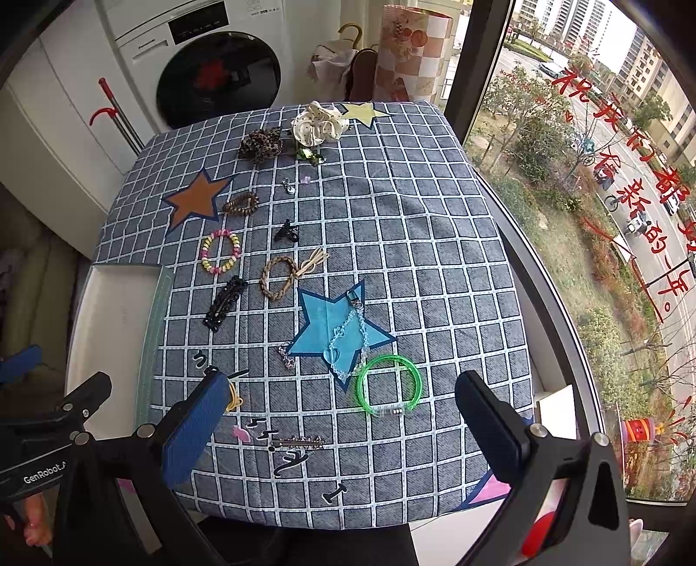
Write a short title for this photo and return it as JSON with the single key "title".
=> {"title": "Robot Grippers Over a Table of Hair Accessories and Bracelets"}
Give me the difference in range between point x=514, y=225 and the checked cloth at x=413, y=244, the first being farther. Report lengths in inches.
=> 17.7
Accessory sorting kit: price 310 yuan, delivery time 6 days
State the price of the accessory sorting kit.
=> 310 yuan
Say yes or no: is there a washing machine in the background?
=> Yes, there is.
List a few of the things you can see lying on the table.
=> Beaded bracelets, scrunchies, hair clips, a green ring
